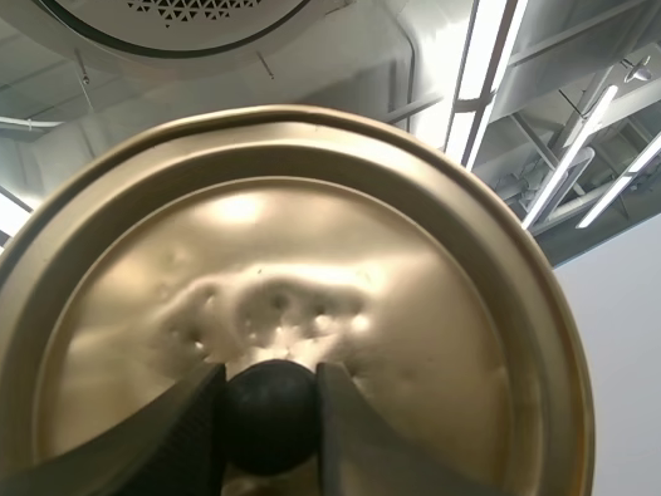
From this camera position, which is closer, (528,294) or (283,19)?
(528,294)

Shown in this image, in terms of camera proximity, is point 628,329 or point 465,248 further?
point 628,329

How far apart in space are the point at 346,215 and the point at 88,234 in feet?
0.24

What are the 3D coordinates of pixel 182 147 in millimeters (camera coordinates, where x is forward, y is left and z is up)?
(142, 43, 29)

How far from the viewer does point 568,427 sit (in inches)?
5.10

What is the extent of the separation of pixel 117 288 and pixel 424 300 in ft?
0.29

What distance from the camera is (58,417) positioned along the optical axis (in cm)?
13.1

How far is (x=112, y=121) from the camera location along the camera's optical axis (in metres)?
1.90

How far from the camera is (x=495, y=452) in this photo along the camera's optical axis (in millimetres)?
134

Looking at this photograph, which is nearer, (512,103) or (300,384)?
(300,384)

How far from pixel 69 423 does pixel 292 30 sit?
4.076ft

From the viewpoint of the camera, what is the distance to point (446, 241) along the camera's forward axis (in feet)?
0.48

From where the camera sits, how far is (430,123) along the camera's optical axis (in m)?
2.12

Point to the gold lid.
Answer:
(290,237)

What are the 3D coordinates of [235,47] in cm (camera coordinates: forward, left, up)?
(120.3, 23.2, 49.2)

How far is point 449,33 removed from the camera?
1743 millimetres

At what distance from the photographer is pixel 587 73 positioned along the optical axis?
7.361 feet
